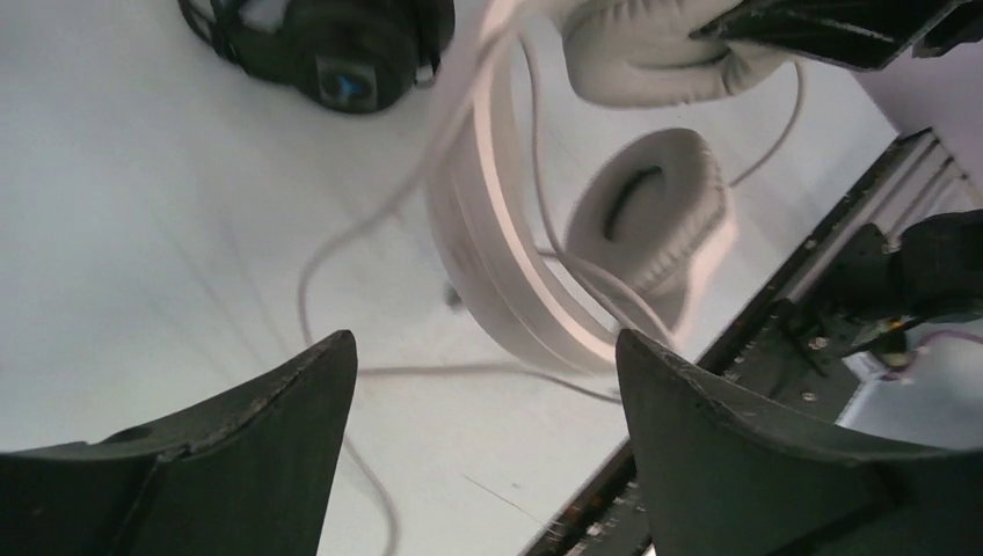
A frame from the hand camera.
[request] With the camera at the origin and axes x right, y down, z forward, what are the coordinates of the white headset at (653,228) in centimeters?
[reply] (8.3, -2.6, 26.2)
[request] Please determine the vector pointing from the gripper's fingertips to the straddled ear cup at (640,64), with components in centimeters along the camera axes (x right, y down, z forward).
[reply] (7.1, -11.9, 8.5)
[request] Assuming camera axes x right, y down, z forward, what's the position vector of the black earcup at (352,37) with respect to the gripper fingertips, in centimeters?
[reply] (-9.2, -17.9, 18.0)
